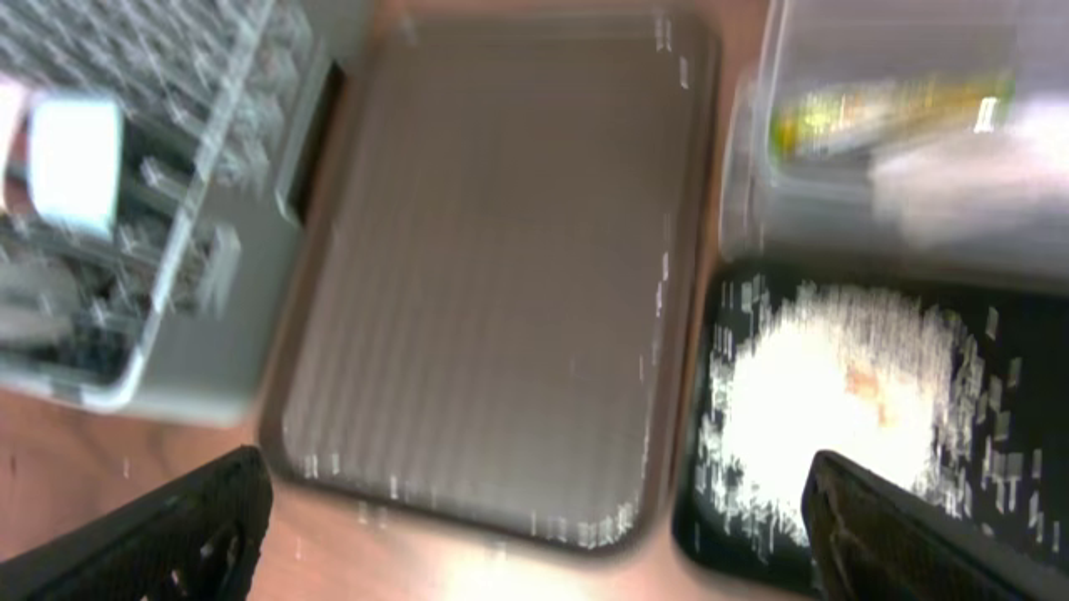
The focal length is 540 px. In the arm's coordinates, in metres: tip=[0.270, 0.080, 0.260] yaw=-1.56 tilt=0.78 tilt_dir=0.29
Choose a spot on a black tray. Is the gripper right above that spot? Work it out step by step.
Black tray: at (1029, 339)
Going straight down, the gripper lands at: (641, 479)
Error right in the image ≈ 0.221 m
Error up in the image ≈ 0.078 m
Image right, in the arm's axes = (cos(yaw), sin(yaw)) = (cos(-1.56), sin(-1.56)) = (0.011, -1.000)
Image up, in the arm's axes = (-sin(yaw), cos(yaw)) = (1.000, 0.011)
Move = error right · image right + error up · image up = 0.221 · (0.011, -1.000) + 0.078 · (1.000, 0.011) = (0.080, -0.220) m
Goal = tip + move = (0.270, 0.080) + (0.080, -0.220) = (0.350, -0.140) m
Length of the move = √(0.080² + (-0.220)²) = 0.234 m
Lined up (within 0.02 m)? 0.234 ≥ 0.02, so no
